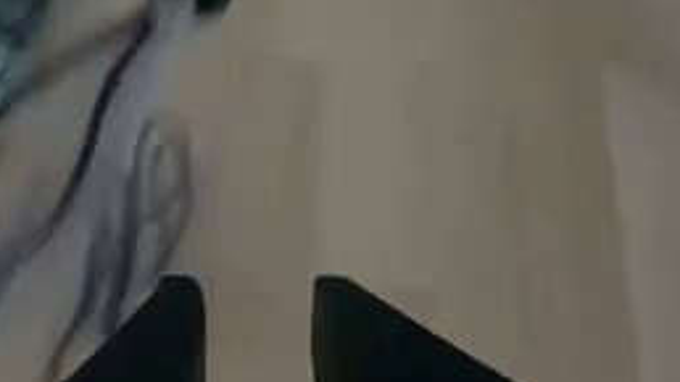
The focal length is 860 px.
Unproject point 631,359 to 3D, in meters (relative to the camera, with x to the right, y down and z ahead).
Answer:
(0.112, 0.066, 0.362)

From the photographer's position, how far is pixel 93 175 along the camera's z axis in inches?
12.68

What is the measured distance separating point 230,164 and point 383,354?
264mm

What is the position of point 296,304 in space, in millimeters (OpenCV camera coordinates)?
(-18, 43, 327)

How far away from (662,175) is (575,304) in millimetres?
80

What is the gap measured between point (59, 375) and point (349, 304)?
222 millimetres

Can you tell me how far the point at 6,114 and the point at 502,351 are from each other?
21.0 centimetres

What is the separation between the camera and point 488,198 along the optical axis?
1.220 ft

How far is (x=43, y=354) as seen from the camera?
291mm

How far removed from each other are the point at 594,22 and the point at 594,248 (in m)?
0.12

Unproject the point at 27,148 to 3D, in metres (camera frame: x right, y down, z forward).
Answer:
(-0.122, -0.016, 0.318)

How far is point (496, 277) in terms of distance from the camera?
1.175ft

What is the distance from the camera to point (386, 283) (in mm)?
342

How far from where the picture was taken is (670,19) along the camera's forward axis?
17.46 inches

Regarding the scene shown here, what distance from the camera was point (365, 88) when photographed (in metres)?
0.38

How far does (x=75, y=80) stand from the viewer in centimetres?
33.5

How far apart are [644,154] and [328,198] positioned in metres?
0.15

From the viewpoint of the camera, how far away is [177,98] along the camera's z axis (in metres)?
0.35
